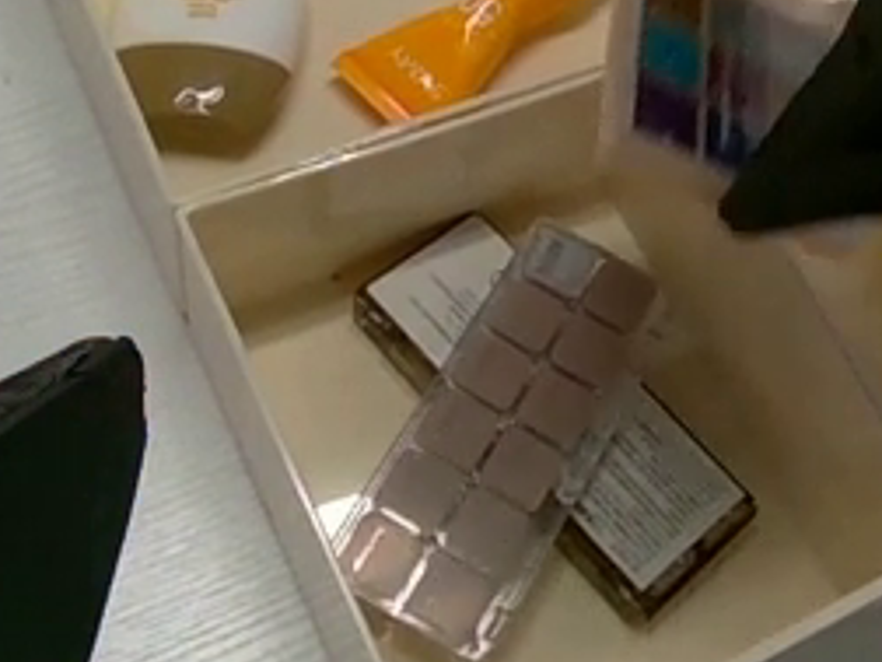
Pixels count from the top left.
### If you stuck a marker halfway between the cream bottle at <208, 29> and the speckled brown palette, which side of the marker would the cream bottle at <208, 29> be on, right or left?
left

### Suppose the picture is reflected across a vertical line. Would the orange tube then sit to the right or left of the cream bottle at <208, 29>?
left

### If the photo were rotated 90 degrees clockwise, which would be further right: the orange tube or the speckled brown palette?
the orange tube

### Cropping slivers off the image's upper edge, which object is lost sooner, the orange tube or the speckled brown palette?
the orange tube

